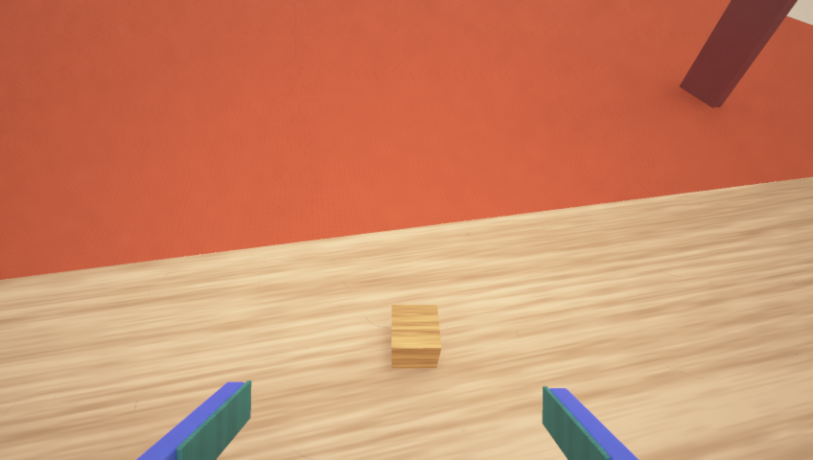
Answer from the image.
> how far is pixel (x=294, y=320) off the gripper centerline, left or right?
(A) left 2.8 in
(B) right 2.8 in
A
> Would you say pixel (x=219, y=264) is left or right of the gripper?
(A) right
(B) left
B
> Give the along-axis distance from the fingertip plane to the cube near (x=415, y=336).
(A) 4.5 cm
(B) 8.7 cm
B
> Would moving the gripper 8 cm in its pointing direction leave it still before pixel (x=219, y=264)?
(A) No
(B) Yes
B
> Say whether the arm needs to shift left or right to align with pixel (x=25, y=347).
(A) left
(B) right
A
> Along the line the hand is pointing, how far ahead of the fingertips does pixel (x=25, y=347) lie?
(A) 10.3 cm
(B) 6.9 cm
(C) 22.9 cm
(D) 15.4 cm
A
